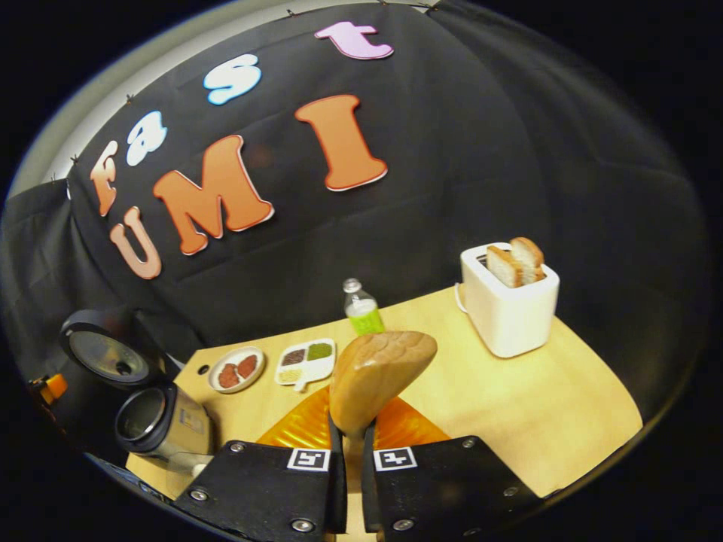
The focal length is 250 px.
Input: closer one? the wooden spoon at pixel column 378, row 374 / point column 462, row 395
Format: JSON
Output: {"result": "wooden spoon at pixel column 378, row 374"}
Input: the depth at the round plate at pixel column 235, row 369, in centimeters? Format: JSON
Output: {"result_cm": 56.5}
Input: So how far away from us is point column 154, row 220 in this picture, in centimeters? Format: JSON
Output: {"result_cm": 56.0}
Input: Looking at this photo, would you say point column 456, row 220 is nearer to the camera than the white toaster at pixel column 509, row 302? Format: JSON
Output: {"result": false}
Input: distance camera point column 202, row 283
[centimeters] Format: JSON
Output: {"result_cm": 66.7}
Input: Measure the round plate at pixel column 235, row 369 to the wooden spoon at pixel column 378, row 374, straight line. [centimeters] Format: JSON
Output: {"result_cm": 66.8}
